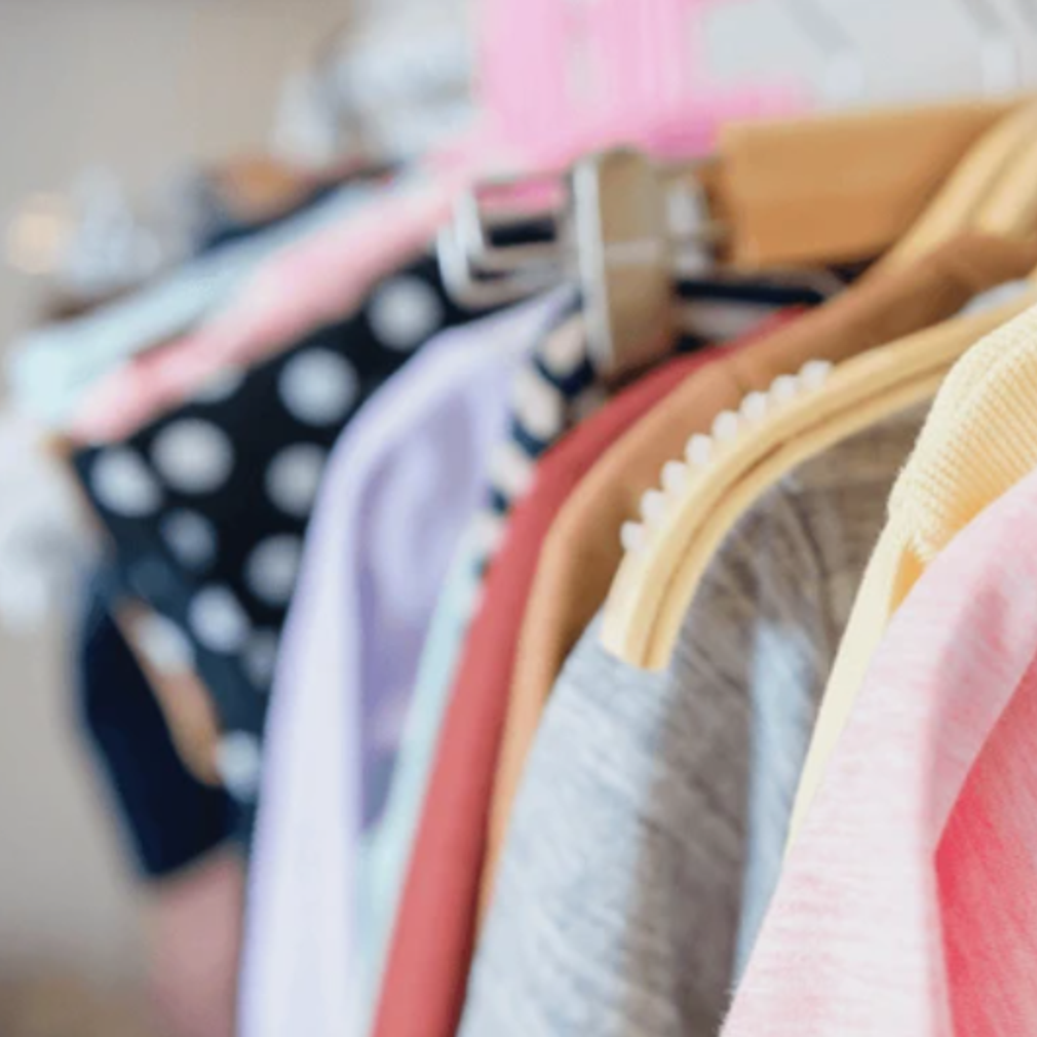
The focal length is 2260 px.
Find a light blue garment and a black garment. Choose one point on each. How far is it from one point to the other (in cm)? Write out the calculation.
Light blue garment: at (412, 770), depth ≈ 66.8 cm
Black garment: at (254, 492), depth ≈ 75.8 cm
Offset in the image plane ≈ 10.8 cm
Depth offset = 75.8 - 66.8 = 9.0 cm
Total distance = sqrt(offset in the image plane^2 + depth offset^2) = sqrt(10.8^2 + 9.0^2) = 14.1 cm
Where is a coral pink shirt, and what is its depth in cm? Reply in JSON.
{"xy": [271, 310], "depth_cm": 80.2}
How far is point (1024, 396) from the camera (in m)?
0.459
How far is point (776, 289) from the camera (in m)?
0.667
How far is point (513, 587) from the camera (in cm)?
58.3
